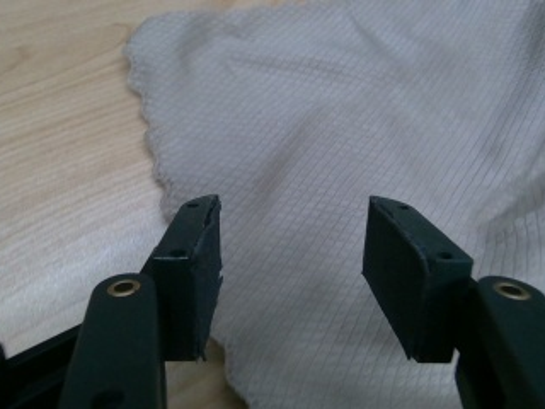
**Question:** Estimate how far the spot at 535,188 lies from the spot at 450,229 in the physical scene. Tell me briefly.
**Answer:** 5.3 centimetres or so.

**Question:** Estimate how far the spot at 283,380 lies from the spot at 57,60 in the physical scene. Tell me briefly.
**Answer:** 14.6 centimetres or so.

**Question:** Estimate how far the spot at 280,72 lies from the spot at 123,38 in the physical scene. Tell me briefly.
**Answer:** 6.9 centimetres or so.

**Question:** Give the depth of the spot at 450,229 relative to the camera. Answer in a sentence.
**Answer:** The spot at 450,229 sits about 12.8 centimetres away.

**Question:** Tell me the distance from the viewpoint to the spot at 280,72. Tell me briefly.
**Answer:** Somewhere near 16.0 centimetres.

